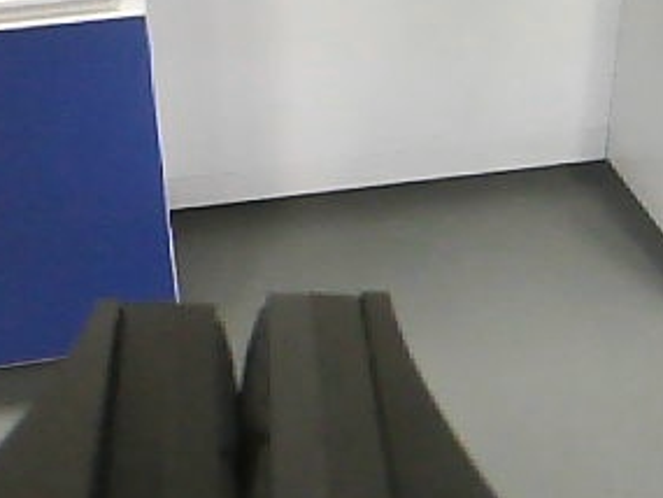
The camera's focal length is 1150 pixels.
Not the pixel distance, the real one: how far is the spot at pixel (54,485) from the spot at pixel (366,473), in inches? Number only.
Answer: 0.9
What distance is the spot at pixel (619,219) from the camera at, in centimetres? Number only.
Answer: 165.6
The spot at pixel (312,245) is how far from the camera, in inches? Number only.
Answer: 63.5
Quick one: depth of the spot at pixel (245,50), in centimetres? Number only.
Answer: 151.2
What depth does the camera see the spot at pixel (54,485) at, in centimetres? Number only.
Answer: 8.5
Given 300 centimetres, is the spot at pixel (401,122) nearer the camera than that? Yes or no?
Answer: yes
